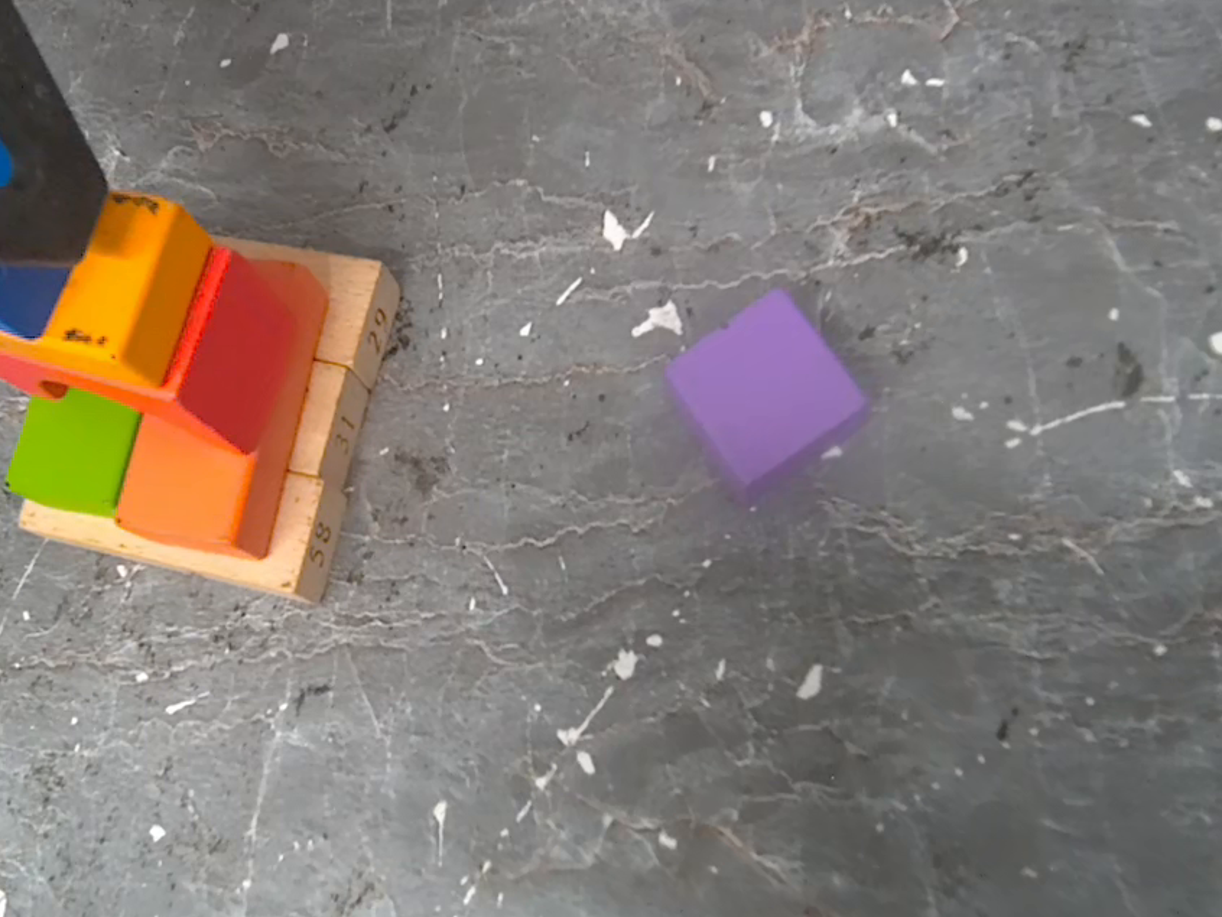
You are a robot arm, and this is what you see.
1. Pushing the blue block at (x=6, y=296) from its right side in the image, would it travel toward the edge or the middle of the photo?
The edge
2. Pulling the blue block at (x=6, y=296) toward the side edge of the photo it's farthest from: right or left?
Right
